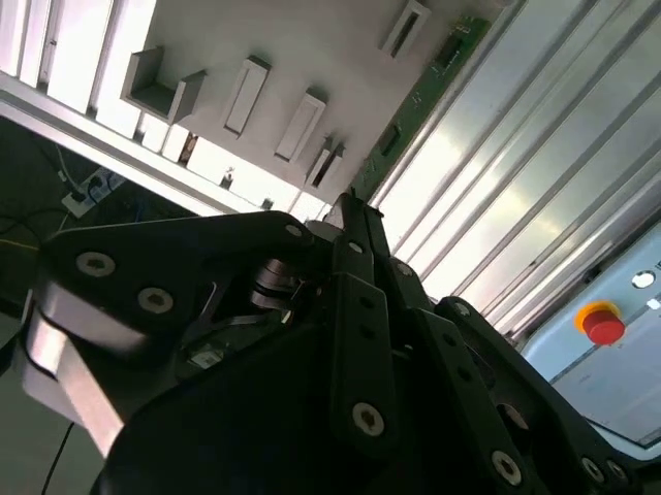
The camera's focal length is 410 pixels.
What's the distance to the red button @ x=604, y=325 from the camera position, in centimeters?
Depth: 34 cm.
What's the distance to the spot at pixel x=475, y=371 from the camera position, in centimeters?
Depth: 9 cm.
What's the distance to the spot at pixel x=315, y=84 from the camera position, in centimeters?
Depth: 30 cm.
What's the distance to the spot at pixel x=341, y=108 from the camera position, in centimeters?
Depth: 31 cm.
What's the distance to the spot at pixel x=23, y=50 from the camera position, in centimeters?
Depth: 31 cm.
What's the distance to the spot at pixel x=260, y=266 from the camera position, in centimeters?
Depth: 11 cm.
